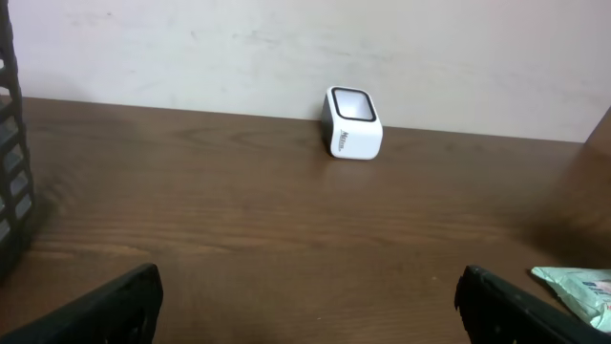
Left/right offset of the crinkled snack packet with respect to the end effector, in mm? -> Right by 293 mm.
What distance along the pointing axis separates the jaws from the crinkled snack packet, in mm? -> Approx. 173 mm.
